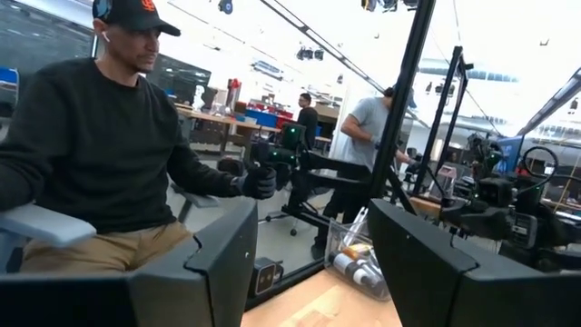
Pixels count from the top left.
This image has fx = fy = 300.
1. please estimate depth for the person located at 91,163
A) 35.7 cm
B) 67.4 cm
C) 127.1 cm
B) 67.4 cm
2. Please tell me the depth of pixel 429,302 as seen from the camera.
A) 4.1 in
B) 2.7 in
B) 2.7 in
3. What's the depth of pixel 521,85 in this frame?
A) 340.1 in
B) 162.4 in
B) 162.4 in
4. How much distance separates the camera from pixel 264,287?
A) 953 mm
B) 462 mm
B) 462 mm
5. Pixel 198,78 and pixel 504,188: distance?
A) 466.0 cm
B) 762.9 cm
A) 466.0 cm
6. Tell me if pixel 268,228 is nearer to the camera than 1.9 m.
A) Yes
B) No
B) No
